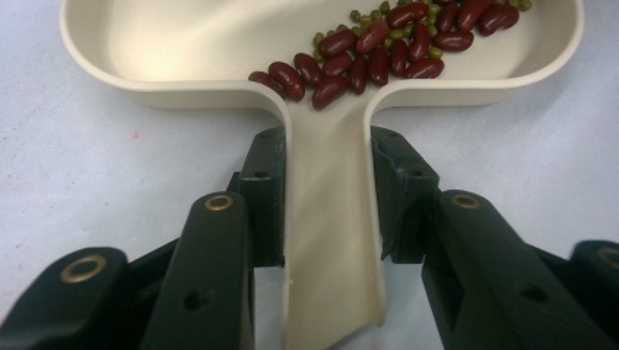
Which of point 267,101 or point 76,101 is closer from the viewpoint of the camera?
point 267,101

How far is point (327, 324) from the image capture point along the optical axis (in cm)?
9.3

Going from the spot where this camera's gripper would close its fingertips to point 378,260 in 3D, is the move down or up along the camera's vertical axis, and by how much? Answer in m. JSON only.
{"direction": "down", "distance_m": 0.028}

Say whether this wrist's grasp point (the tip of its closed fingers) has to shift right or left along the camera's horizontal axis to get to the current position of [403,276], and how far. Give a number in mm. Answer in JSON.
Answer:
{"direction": "right", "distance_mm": 26}

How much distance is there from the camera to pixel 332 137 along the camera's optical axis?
10.6cm

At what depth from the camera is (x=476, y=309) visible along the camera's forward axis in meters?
0.053

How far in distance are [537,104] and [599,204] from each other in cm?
4.2

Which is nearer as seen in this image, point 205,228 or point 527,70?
point 205,228

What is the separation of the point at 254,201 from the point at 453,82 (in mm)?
68

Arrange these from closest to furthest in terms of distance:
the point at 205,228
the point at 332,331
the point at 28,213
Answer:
the point at 205,228, the point at 332,331, the point at 28,213

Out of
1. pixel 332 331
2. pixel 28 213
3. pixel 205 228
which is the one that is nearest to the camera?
pixel 205 228

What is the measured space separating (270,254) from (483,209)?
5.0 cm

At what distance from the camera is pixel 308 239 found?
0.098 metres

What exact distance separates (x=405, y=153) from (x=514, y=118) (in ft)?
0.213

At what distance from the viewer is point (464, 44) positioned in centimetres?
11.0

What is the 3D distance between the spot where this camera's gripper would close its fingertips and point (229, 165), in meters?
0.035

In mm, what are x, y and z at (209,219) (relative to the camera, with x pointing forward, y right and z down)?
(66, -21, 9)

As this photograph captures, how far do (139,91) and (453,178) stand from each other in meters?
0.107

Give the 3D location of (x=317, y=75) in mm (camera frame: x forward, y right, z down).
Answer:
(106, 3, -34)

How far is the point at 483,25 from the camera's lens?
11.1 centimetres

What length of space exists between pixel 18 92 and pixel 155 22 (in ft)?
0.206

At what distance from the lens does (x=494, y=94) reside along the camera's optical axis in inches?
3.89

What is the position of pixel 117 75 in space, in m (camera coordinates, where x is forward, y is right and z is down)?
(0.108, -0.066, -0.034)

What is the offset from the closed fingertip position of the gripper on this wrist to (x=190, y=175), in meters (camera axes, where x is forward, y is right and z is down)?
(0.008, -0.048, 0.005)

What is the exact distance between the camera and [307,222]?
100mm

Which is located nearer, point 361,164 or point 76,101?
point 361,164

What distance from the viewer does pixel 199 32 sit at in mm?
117
